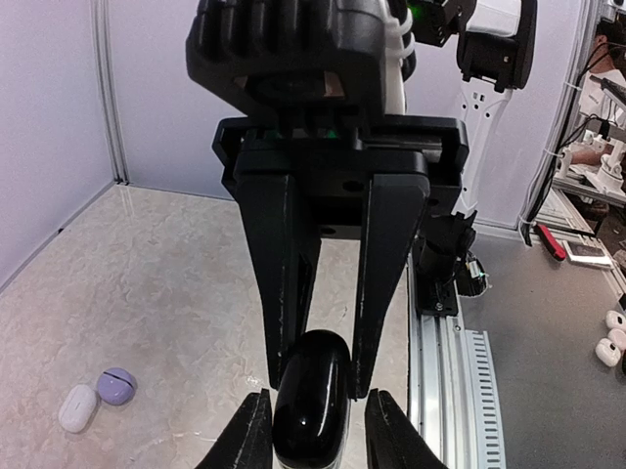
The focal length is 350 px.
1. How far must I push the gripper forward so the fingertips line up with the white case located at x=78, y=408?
126 millimetres
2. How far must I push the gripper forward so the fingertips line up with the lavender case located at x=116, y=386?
169 millimetres
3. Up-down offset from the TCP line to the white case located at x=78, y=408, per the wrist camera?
Down 236 millimetres
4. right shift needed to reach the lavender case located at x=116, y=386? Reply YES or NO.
NO
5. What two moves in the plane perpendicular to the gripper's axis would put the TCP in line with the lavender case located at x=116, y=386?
Left 241 millimetres, then down 231 millimetres
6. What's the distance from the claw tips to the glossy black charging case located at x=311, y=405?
7 millimetres
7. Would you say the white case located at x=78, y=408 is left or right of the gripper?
Left
